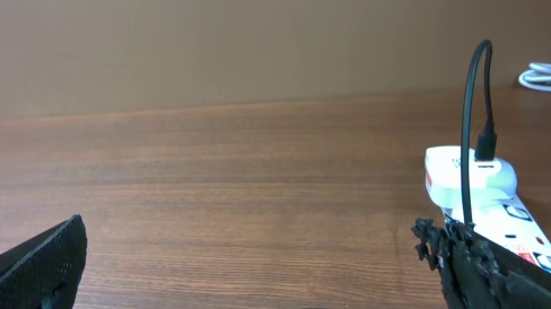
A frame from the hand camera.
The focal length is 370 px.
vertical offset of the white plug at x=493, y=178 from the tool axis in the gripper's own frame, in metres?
0.115 down

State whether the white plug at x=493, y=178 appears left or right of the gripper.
right

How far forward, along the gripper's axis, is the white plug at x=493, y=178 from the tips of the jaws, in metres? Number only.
0.186

